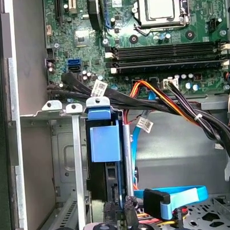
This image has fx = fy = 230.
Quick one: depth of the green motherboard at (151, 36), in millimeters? 309 millimeters
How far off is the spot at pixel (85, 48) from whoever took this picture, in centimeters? 30.8 centimeters
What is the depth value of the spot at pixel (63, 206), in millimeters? 303 millimeters
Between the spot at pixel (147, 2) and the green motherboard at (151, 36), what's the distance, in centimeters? 4.5 centimeters
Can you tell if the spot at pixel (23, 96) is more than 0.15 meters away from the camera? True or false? True
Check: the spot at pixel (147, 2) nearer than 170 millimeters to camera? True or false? False
